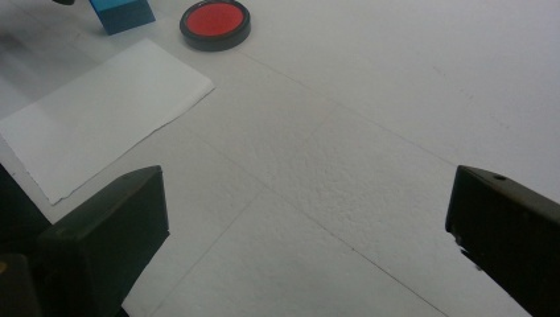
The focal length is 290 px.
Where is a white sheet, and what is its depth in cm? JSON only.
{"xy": [73, 131], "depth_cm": 22.7}
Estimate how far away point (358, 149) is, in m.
0.209
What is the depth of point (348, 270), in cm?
16.7
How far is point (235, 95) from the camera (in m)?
0.241
